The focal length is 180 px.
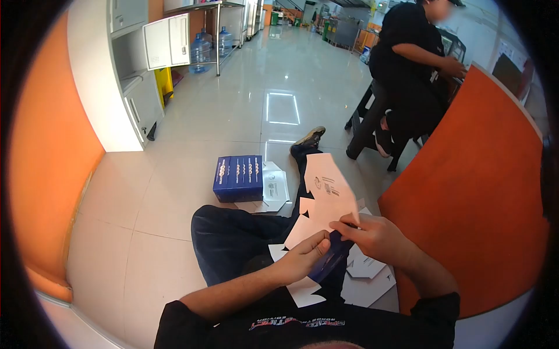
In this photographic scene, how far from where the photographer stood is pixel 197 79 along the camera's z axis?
1.658m

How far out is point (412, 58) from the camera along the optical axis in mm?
505

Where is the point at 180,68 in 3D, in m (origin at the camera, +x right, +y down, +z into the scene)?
(-1.216, -1.284, 1.581)

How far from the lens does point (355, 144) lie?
101.7cm

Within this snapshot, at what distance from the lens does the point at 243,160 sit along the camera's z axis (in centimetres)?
77.9

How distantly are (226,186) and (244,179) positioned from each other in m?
0.082

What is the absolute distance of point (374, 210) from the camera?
2.781 feet

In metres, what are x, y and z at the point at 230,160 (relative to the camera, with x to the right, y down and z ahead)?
(-0.234, -0.069, 0.773)

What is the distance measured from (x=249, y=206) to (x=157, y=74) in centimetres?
122.7

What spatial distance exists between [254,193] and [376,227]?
0.564m

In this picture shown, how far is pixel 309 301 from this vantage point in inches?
9.61

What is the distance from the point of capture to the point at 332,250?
298mm

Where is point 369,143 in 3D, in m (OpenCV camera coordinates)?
(0.504, -0.190, 0.946)

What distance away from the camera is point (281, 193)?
850 mm

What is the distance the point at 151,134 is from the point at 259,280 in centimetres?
117.9

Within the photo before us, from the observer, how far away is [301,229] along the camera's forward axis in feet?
1.647
